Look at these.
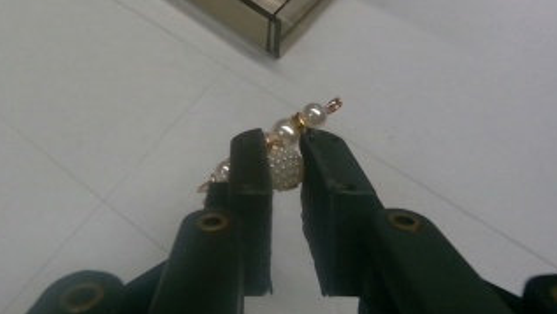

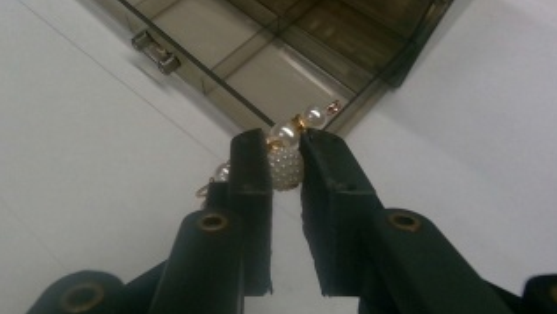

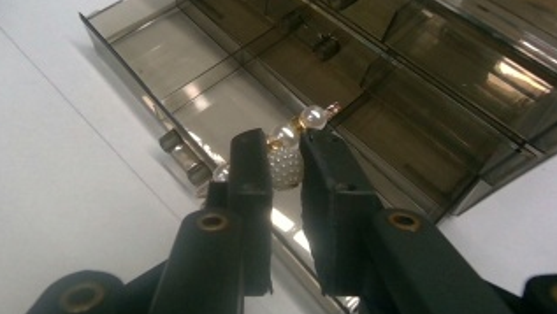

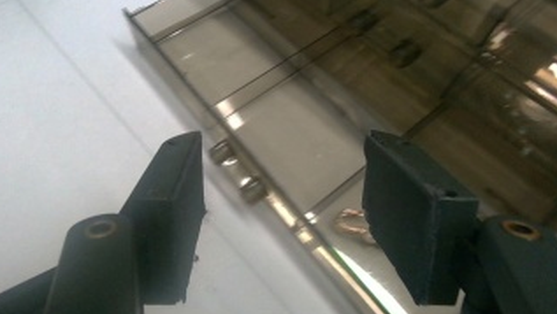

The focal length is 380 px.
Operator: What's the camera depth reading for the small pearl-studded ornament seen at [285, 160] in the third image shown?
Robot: approximately 9.6cm
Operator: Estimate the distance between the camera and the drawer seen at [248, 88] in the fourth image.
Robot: approximately 22.1cm
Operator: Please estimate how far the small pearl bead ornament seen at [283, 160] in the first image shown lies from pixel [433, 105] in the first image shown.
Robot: approximately 13.6cm
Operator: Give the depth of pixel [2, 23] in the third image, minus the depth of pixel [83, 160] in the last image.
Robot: 5.4cm
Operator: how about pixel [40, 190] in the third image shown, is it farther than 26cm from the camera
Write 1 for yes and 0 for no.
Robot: 0
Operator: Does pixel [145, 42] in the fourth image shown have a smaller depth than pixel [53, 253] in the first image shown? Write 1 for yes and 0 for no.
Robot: 0
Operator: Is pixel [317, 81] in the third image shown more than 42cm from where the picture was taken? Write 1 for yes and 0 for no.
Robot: 0
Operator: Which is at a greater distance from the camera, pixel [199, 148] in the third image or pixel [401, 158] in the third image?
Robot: pixel [401, 158] in the third image
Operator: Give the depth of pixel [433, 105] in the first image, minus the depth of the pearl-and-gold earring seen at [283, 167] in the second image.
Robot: 10.8cm
